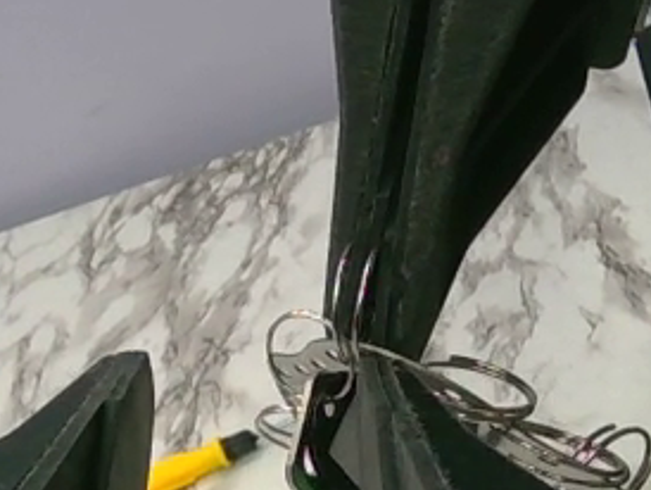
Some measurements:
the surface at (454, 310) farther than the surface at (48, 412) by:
46.1 cm
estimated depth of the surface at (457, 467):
9.8 cm
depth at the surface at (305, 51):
79.4 cm
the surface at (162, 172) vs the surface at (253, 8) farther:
the surface at (162, 172)
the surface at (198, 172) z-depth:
83.8 cm
